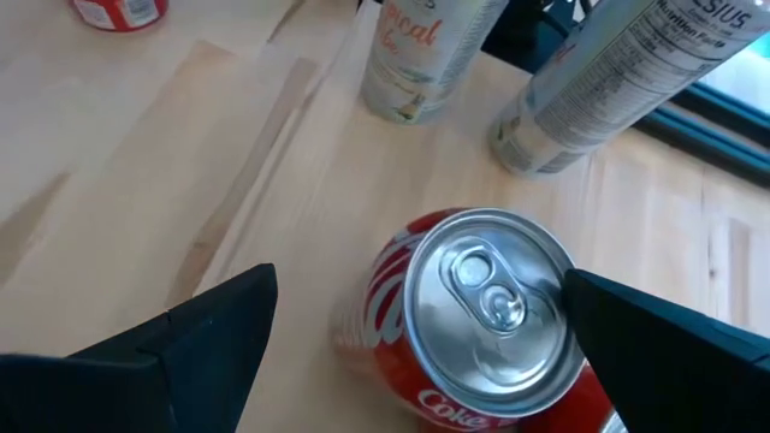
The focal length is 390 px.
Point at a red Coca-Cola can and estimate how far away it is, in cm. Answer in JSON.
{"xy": [452, 331], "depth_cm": 10.1}
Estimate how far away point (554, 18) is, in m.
0.338
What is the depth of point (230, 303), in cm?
7.9
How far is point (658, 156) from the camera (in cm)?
36.3
